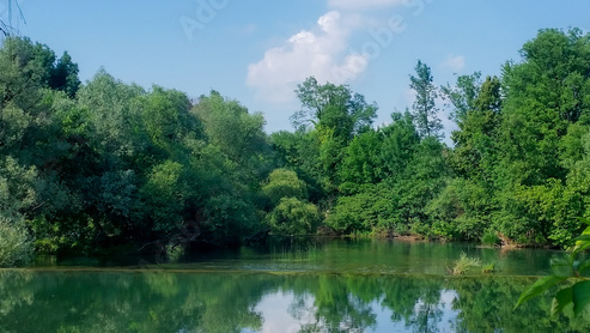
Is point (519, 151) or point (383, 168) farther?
point (383, 168)

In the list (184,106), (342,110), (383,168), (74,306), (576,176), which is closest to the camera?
(74,306)

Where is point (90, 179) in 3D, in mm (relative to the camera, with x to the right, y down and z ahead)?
(-7005, 422, 24255)

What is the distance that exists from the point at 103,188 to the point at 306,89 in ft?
105

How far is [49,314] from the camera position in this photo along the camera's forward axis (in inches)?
513

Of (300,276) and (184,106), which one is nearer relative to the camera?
(300,276)

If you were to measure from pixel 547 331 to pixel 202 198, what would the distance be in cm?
1886

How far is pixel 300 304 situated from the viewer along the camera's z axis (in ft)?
48.4

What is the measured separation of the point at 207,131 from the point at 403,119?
1480 cm

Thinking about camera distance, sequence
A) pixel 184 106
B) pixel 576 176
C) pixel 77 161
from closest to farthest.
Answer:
pixel 77 161, pixel 576 176, pixel 184 106

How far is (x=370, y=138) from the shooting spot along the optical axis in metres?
45.4

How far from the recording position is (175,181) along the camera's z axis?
87.5ft

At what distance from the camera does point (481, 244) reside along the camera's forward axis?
33.5 metres

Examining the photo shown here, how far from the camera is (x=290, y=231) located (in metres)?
35.1

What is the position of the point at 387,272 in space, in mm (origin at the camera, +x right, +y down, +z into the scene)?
(2617, 2992, 19791)

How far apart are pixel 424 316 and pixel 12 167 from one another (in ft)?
41.9

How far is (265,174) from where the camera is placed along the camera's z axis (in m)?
39.5

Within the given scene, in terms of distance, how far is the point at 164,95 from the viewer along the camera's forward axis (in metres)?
34.9

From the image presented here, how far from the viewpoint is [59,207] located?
22544 mm

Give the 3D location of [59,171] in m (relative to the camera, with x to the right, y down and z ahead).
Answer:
(-7.97, 0.17, 23.98)

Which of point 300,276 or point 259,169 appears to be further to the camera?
point 259,169

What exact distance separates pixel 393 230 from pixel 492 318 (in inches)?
1070

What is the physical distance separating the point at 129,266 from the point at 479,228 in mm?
19121
